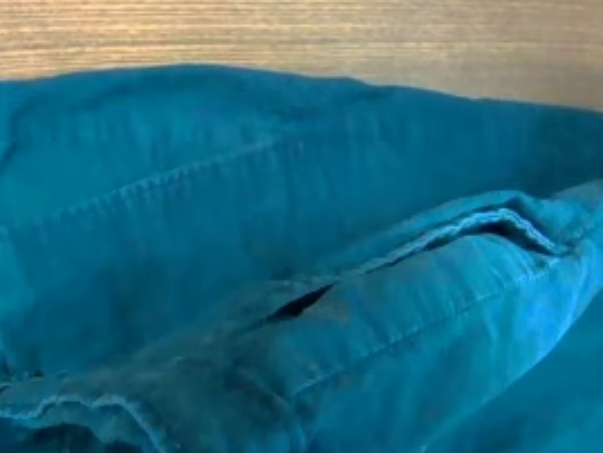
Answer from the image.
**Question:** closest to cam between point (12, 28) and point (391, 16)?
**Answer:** point (12, 28)

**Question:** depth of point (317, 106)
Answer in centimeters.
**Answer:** 37.7

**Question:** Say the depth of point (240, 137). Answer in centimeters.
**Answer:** 35.2

